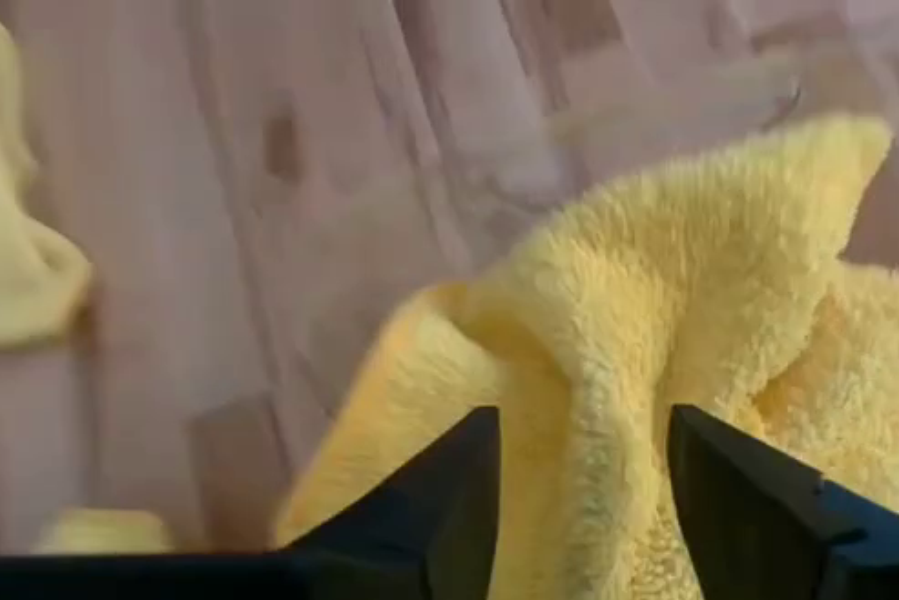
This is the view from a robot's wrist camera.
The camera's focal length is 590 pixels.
Operator: Quick sanity check: is the yellow cloth located at (17, 272) closer than 0.1 m to the end effector tips?
a: No
b: Yes
Robot: a
